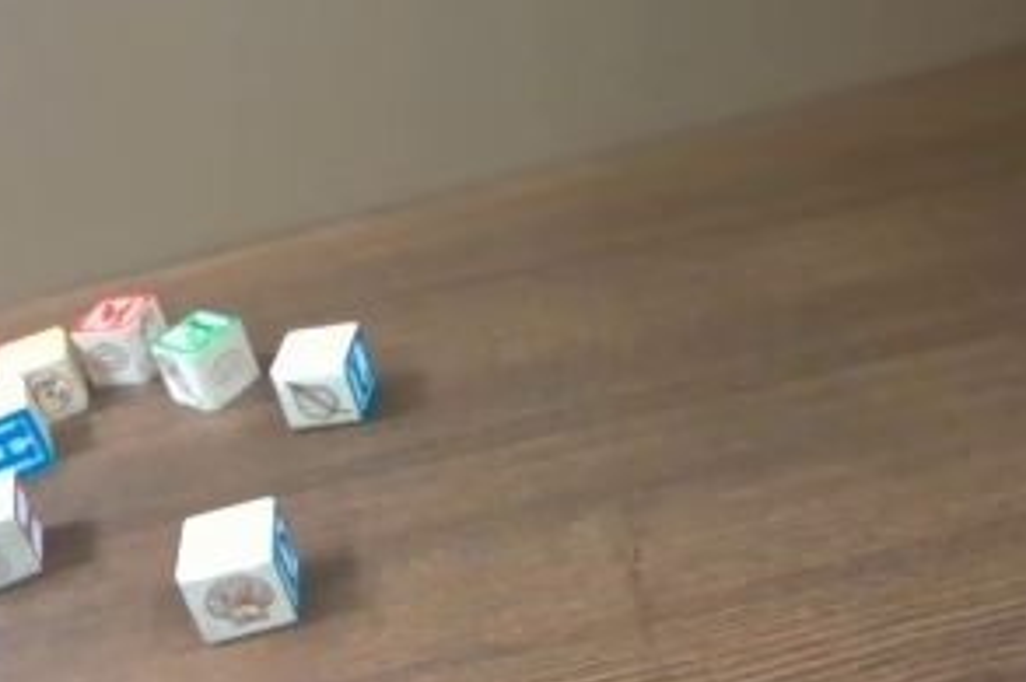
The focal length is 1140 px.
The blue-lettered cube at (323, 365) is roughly 3.8 cm across.
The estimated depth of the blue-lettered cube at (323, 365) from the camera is 44.4 cm.
